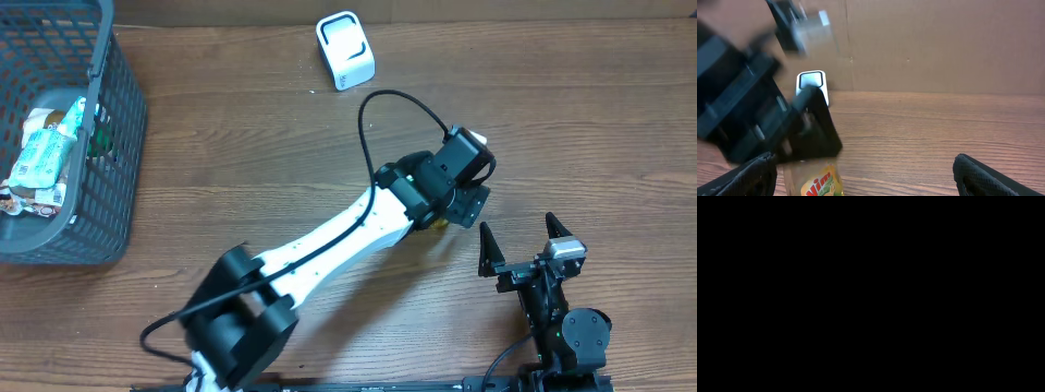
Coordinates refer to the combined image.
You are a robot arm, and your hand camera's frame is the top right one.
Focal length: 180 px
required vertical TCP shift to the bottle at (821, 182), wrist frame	down by 8.8cm
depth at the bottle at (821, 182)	18.6cm
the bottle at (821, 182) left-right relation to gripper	left
